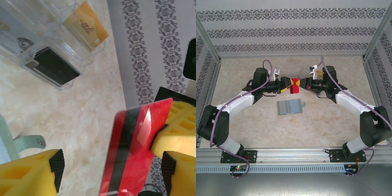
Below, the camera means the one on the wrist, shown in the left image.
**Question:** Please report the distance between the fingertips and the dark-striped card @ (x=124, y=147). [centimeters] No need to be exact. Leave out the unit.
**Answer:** 1

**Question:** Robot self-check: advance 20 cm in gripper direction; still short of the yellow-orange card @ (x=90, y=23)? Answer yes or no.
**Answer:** Yes.

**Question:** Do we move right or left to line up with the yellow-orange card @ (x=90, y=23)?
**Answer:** left

